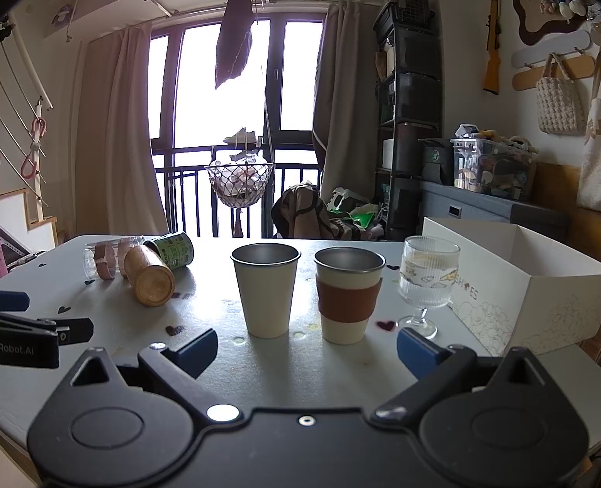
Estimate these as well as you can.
As far as I can tell, the spot at pixel column 307, row 142 is 2.03 meters from the camera.
In camera coordinates, the spot at pixel column 219, row 328 has a depth of 0.35 meters.
The vector from the spot at pixel column 307, row 142 to the spot at pixel column 202, row 131 has a length of 0.83 meters.
The photo places the spot at pixel column 202, row 131 at a depth of 2.05 meters.
Between the spot at pixel column 362, row 66 and the spot at pixel column 159, row 351, the one lying at greater depth is the spot at pixel column 362, row 66.
The nearer to the camera, of the spot at pixel column 215, row 274 and the spot at pixel column 243, row 98, is the spot at pixel column 215, row 274.
